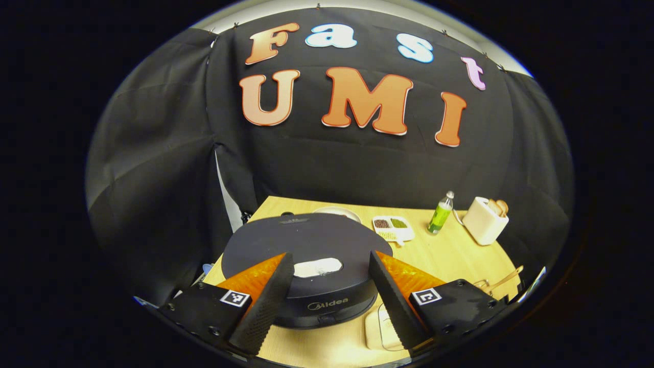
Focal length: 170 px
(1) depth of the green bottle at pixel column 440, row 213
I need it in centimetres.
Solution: Approx. 50.4 cm
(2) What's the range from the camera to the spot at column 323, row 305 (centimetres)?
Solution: Approx. 11.0 cm
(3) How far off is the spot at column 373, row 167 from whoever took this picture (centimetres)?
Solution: Approx. 68.0 cm
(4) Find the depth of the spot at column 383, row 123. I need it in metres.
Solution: Approx. 0.581 m
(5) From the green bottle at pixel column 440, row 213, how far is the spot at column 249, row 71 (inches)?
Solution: Approx. 44.0 in
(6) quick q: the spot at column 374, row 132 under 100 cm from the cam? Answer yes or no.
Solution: Yes
